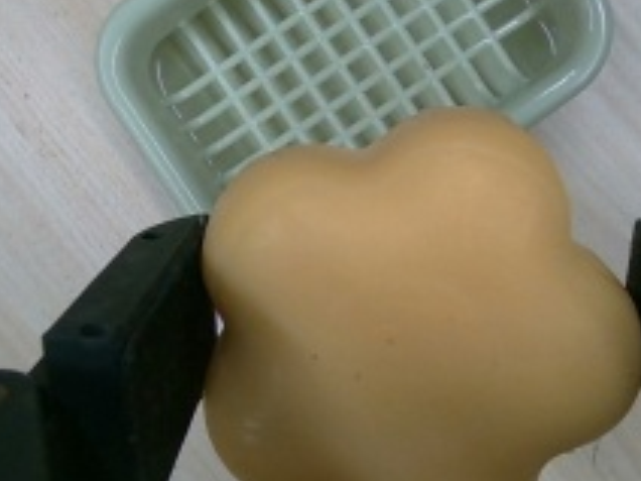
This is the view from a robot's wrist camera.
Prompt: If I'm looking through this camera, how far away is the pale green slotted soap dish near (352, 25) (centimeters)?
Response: Roughly 18.2 cm.

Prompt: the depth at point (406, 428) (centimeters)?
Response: Close to 7.7 cm.

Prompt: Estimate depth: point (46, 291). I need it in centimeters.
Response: It's roughly 21.0 cm from the lens.

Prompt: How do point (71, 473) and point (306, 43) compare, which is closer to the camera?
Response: Point (71, 473) is closest.

